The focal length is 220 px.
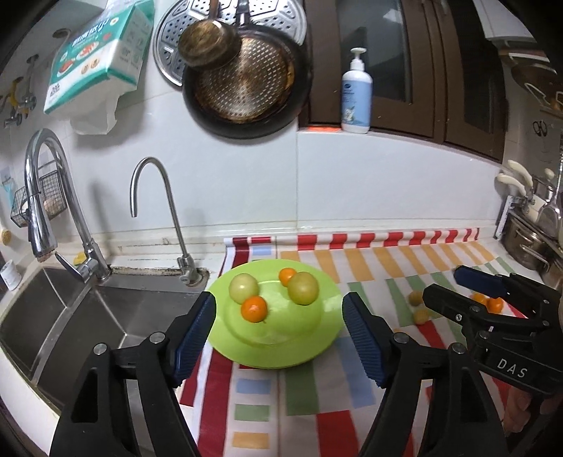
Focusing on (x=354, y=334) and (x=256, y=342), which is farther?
(x=256, y=342)

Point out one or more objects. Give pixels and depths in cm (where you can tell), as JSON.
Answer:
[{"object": "steel sink", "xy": [71, 316]}, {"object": "wall", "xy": [158, 126], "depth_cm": 34.1}, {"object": "soap bottle", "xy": [356, 94], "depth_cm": 32.8}, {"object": "lime green plate", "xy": [306, 346], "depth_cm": 25.7}]

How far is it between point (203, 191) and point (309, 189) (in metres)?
0.217

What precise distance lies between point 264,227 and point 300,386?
1.077ft

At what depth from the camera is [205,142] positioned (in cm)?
36.8

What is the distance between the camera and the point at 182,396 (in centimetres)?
19.8

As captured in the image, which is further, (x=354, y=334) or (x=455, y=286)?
(x=455, y=286)

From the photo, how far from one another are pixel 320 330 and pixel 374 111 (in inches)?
18.24

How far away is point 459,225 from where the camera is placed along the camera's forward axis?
0.465m

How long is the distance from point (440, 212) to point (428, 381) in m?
0.437

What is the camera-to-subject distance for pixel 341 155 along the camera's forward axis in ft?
1.277

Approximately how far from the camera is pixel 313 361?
0.814 feet

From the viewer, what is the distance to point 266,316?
0.315m

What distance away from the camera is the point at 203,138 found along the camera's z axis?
1.195ft

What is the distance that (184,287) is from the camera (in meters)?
0.401

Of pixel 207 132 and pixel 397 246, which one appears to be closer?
pixel 207 132

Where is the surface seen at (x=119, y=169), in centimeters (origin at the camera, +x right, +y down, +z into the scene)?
(-36.7, -15.9, 37.8)

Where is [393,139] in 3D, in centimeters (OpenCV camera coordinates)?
(23.9, -21.0, 37.3)
